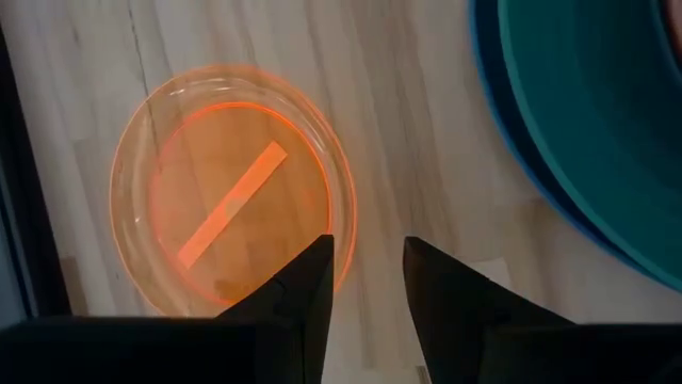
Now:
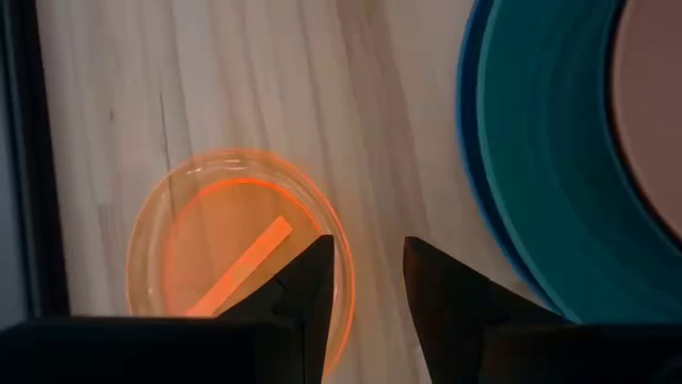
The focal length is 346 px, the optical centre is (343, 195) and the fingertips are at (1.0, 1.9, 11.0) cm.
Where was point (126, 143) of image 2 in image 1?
[96, 68]
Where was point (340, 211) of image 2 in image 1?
[339, 134]
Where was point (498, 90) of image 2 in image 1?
out of view
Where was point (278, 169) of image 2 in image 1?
[268, 86]
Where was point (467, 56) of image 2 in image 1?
out of view
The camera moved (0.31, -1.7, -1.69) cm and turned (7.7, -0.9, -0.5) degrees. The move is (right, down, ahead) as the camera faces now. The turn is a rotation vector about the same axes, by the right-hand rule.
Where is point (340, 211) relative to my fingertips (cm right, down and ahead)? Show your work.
Same point in image 1: (339, 134)
Lens distortion: small
Without the rotation = (339, 134) rotated by (-7.7, 0.9, 0.5) degrees = (345, 181)
Disparity in y = 181 - 211 = -30 px
Pixels from centre = 181 - 195 = -14 px
Depth = (focal length · move down - pixels from centre · move ahead) / disparity = (346 · (-1.7) - (-14) · (-1.69)) / (-30) = (-588.2 - 23.66) / (-30) = -611.86 / (-30) = 20.4 cm
Right of the camera = (x - centre x) · depth / focal length = (340 - 343) · 20.4 / 346 = -0.2 cm
Down from the camera = (y - centre y) · depth / focal length = (211 - 195) · 20.4 / 346 = 0.9 cm
From the fingertips = (right, down, depth) - fingertips = (-0.2, 0.9, 20.4) - (1.0, 1.9, 11.0) = (-1.2, -1.0, 9.4) cm
Between the fingers? no
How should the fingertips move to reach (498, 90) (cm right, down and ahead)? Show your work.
Same point in image 1: out of view, so can't triangulate
Estimated depth ≈ 14.4 cm
Right of the camera = (x - centre x) · depth / focal length = (498 - 343) · 14.4 / 346 = 6.5 cm
Down from the camera = (y - centre y) · depth / focal length = (90 - 195) · 14.4 / 346 = -4.4 cm
From the fingertips = (right, down, depth) - fingertips = (6.5, -4.4, 14.4) - (1.0, 1.9, 11.0) = (5.5, -6.3, 3.4) cm
Between the fingers? no
